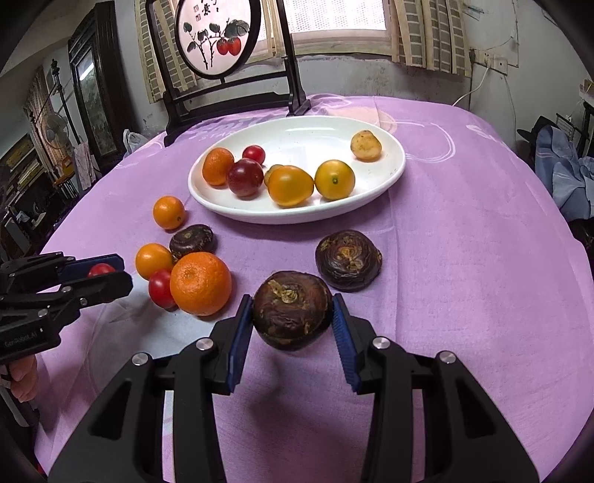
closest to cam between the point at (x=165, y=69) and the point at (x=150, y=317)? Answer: The point at (x=150, y=317)
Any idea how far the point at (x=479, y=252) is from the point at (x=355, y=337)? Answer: About 147 millimeters
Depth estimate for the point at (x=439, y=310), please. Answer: About 125 millimeters
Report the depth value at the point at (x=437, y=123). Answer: About 311 millimeters
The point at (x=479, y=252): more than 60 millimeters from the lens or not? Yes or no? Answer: Yes
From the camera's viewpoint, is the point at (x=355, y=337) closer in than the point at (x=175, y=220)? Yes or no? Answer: Yes
